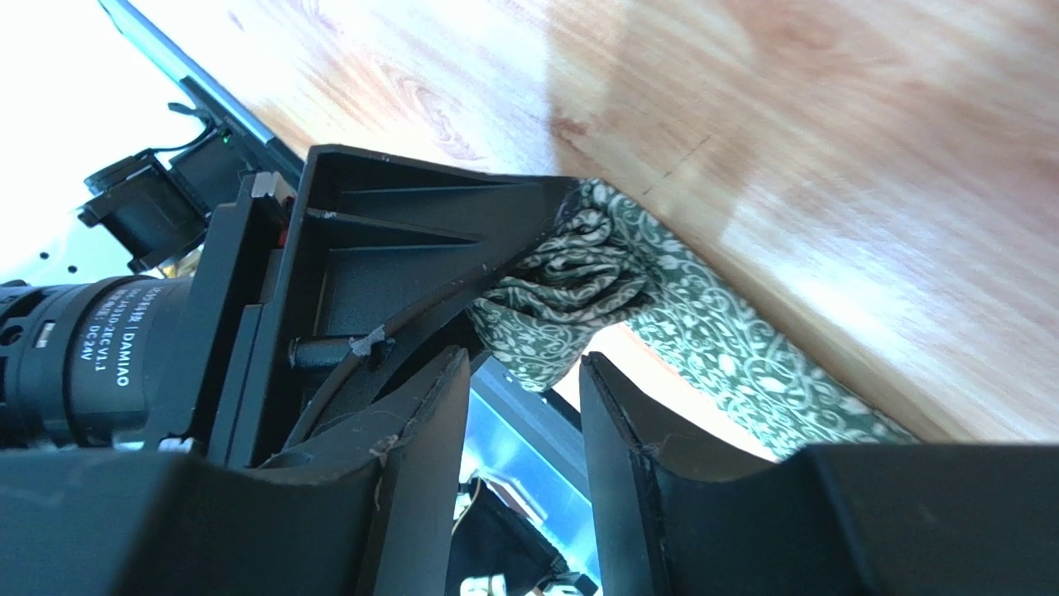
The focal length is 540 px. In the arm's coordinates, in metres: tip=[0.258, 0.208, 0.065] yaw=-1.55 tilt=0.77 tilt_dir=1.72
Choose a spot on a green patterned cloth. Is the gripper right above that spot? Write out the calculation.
Green patterned cloth: at (612, 274)
Spot straight below the gripper: (619, 266)
Offset right in the picture ≈ -0.001 m
Offset up in the picture ≈ -0.002 m
Picture right, in the arm's axes = (cos(yaw), sin(yaw)) = (cos(-1.55), sin(-1.55)) = (0.021, -1.000)
Picture up, in the arm's axes = (-sin(yaw), cos(yaw)) = (1.000, 0.021)
Move = offset right · picture right + offset up · picture up = -0.001 · (0.021, -1.000) + (-0.002) · (1.000, 0.021) = (-0.002, 0.001) m
Target = tip + move = (0.258, 0.208) + (-0.002, 0.001) = (0.256, 0.209) m
Length of the move = √((-0.002)² + 0.001²) = 0.002 m
Lined up (within 0.02 m)? 0.002 < 0.02, so yes
